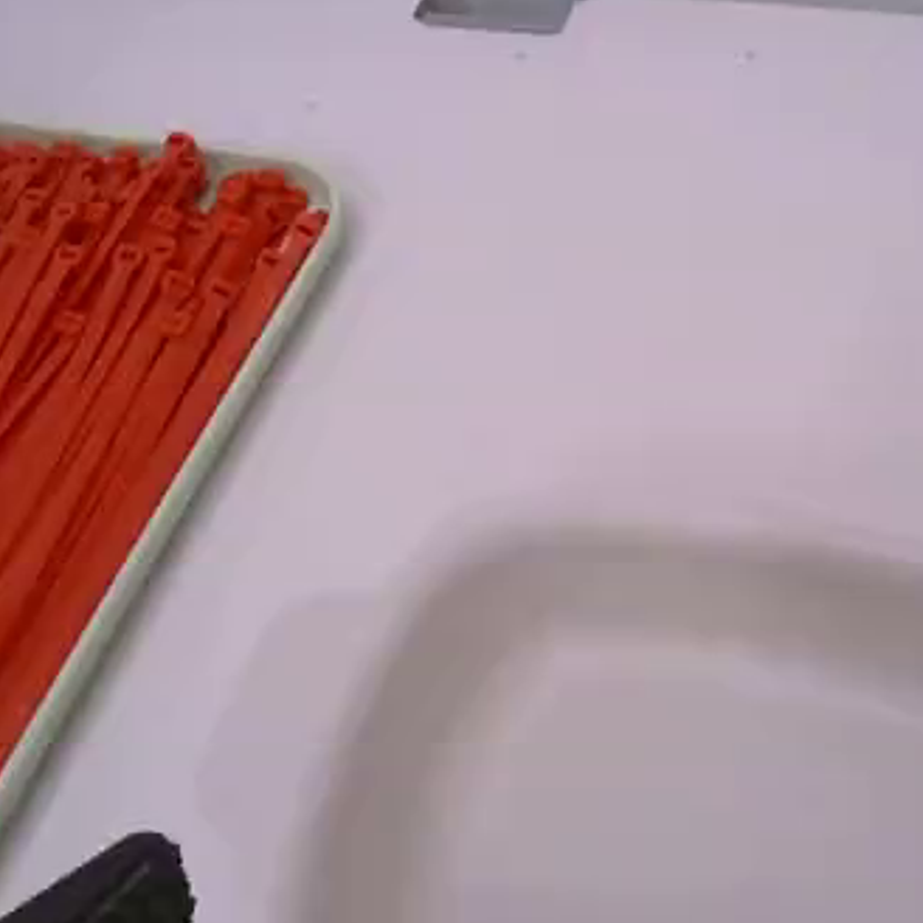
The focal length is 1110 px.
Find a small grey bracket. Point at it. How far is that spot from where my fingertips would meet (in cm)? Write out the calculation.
Where the fingertips would meet: at (611, 890), depth ≈ 9.5 cm
Small grey bracket: at (502, 4), depth ≈ 46.3 cm
Forward = object depth - fingertip depth = 46.3 - 9.5 = 36.8 cm
Right of the fingertips ≈ -4.3 cm
Down from the fingertips ≈ -23.8 cm
Straight-line distance = sqrt(forward^2 + right^2 + down^2) = sqrt(36.8^2 + (-4.3)^2 + (-23.8)^2) = 44.0 cm
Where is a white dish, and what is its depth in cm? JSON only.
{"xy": [797, 783], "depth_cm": 26.0}
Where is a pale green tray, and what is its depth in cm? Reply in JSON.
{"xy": [153, 541], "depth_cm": 30.6}
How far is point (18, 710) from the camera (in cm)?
28.2
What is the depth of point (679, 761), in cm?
26.6
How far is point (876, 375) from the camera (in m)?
0.329
